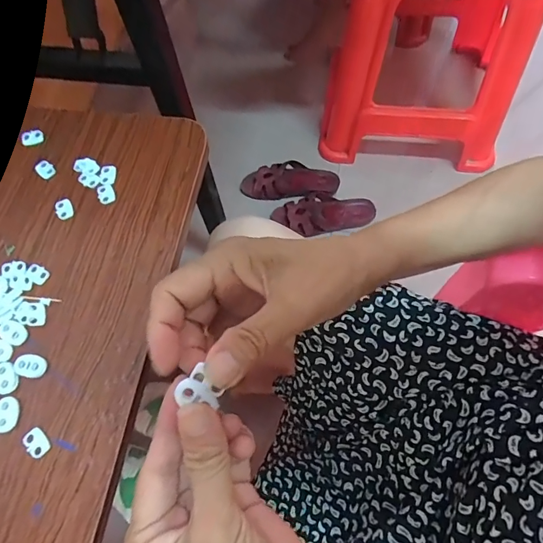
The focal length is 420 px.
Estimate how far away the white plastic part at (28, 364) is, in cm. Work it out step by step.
Edge pixels: (13, 366), (47, 366)
Actual size across the view ~ 2.5 cm
Apparent size = 47 - 13 = 34 px
Distance = focal length * actual size / apparent size = 420 * 2.5 / 34 = 30.9 cm
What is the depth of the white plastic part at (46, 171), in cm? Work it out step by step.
Edge pixels: (38, 162), (52, 177)
Actual size across the view ~ 1.8 cm
Apparent size = sqrt((52 - 38)**2 + (177 - 162)**2) = 21 px
Distance = focal length * actual size / apparent size = 420 * 1.8 / 21 = 36.0 cm
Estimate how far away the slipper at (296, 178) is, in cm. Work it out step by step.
Edge pixels: (239, 187), (339, 178)
Actual size across the view ~ 22.6 cm
Apparent size = sqrt((339 - 239)**2 + (187 - 178)**2) = 100 px
Distance = focal length * actual size / apparent size = 420 * 22.6 / 100 = 94.9 cm
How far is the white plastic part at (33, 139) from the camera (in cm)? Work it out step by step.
Edge pixels: (20, 137), (44, 137)
Actual size across the view ~ 2.2 cm
Apparent size = 44 - 20 = 24 px
Distance = focal length * actual size / apparent size = 420 * 2.2 / 24 = 38.5 cm
